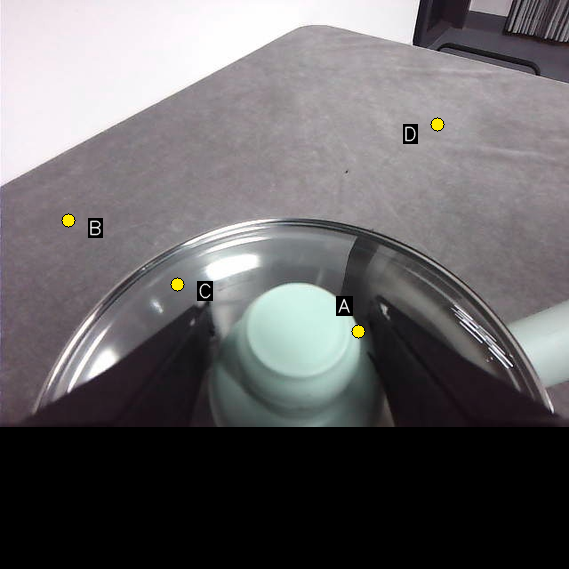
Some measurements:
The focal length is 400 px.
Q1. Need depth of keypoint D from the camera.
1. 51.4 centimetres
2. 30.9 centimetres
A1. 1

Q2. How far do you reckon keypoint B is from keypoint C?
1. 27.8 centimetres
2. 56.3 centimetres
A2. 1

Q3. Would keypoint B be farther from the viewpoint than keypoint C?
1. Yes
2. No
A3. 1

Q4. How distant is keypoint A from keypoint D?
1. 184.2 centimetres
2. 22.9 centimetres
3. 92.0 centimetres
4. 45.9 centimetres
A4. 4

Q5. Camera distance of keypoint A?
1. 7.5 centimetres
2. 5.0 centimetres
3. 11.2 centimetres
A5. 3

